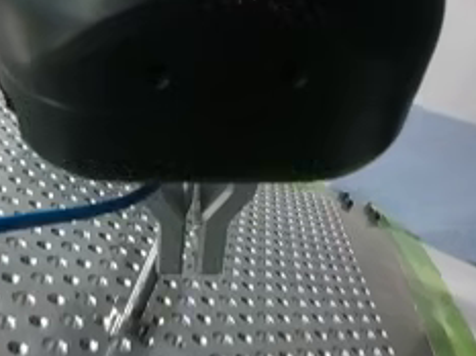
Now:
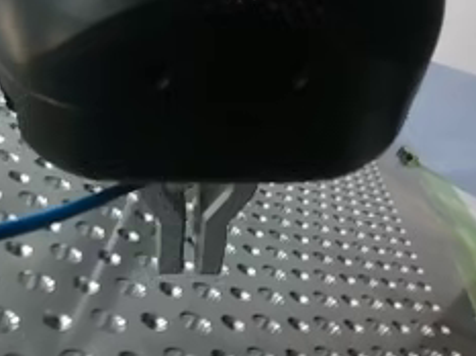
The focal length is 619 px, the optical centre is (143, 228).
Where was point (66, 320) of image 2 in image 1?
out of view
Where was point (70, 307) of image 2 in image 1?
out of view
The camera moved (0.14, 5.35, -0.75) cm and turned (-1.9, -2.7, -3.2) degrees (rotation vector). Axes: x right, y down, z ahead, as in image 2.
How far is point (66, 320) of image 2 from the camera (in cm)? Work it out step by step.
Match in image 1: out of view, so can't triangulate
Depth ≈ 14.3 cm
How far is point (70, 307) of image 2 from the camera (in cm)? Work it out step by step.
Match in image 1: out of view, so can't triangulate
Depth ≈ 14.8 cm
